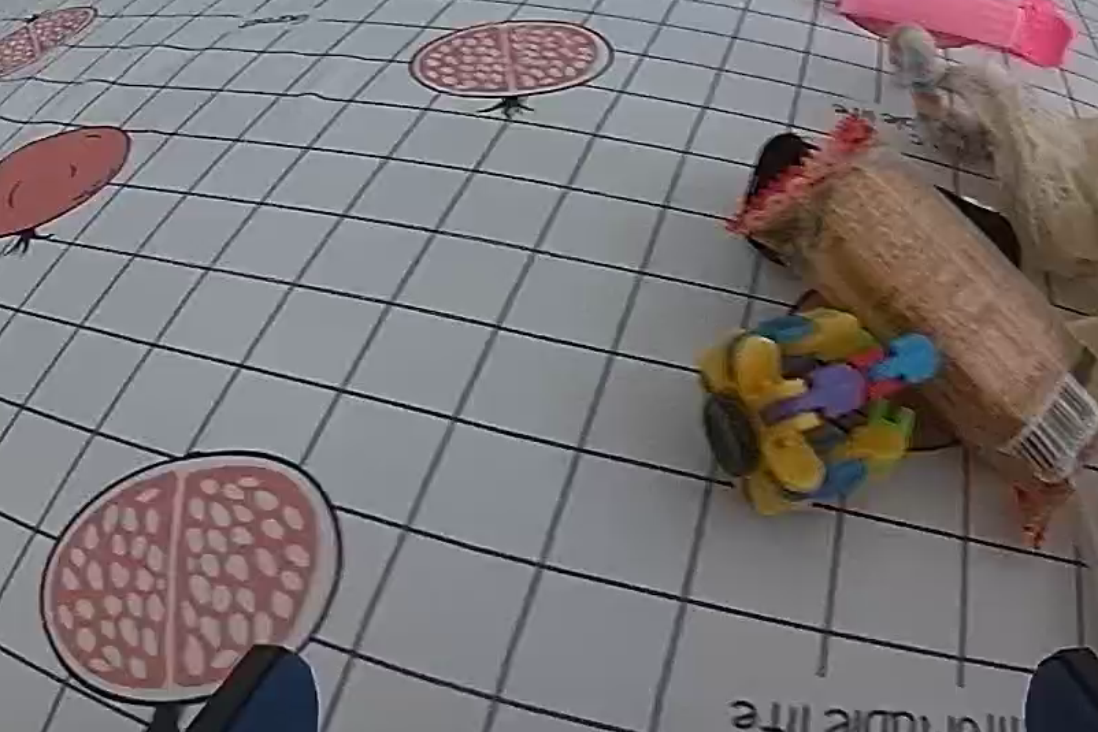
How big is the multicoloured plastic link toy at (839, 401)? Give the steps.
Physical span ~ 4.5 cm
Endpoints: (707, 434), (929, 379)
Span in the image = sqrt((929 - 707)**2 + (434 - 379)**2) = 229 px
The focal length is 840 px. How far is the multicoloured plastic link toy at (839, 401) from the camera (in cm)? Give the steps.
Distance = focal length * physical span / span in the image = 840 * 4.5 / 229 = 16.5 cm
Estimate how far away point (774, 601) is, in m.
0.164
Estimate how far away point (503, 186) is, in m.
0.236
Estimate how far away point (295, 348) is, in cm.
19.2
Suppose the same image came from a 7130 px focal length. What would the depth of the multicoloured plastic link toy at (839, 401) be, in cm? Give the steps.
Distance = focal length * physical span / span in the image = 7130 * 4.5 / 229 = 140.1 cm
